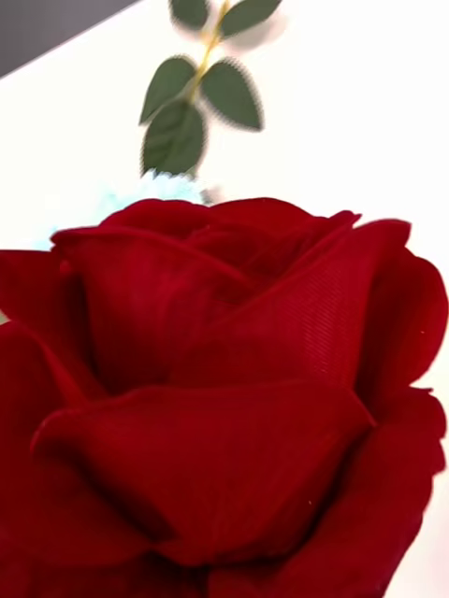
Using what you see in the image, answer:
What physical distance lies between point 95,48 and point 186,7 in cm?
8.1

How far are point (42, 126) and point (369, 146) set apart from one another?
261mm

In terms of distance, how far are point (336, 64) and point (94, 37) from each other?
0.19 m

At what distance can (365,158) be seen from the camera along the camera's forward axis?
9.62 inches

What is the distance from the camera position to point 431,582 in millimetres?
236

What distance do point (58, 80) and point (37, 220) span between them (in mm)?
118

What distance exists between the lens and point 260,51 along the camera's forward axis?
26.0 cm

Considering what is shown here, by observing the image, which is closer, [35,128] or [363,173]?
[363,173]

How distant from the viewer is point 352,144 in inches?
9.69

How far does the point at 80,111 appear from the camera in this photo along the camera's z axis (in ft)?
0.98

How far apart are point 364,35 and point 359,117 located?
54 mm

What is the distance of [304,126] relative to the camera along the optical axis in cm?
25.4

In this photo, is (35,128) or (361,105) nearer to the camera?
(361,105)

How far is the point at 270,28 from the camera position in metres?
0.26

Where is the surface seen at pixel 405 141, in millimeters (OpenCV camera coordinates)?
(121, -104, 238)

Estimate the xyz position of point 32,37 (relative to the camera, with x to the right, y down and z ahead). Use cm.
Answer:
(-16.1, -22.6, 31.3)

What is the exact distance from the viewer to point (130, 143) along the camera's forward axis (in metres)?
0.29

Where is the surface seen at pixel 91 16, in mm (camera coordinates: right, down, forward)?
(-106, -234, 299)

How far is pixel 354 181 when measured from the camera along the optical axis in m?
0.25

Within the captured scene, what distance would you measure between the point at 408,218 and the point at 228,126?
14.1cm
